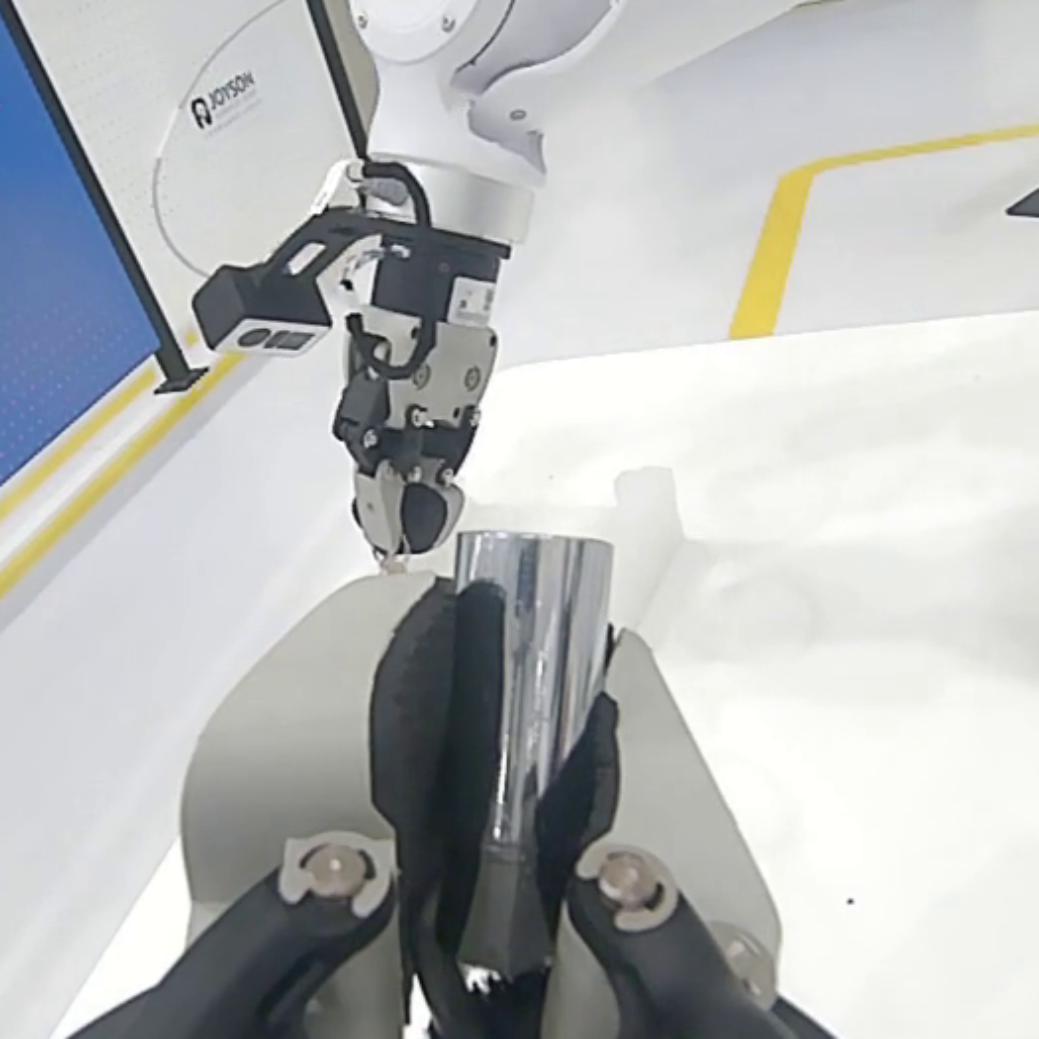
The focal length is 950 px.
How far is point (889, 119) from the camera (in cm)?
287.3
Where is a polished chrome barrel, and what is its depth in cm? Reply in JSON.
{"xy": [551, 584], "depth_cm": 10.9}
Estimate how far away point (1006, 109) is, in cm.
265.0
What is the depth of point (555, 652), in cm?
10.9
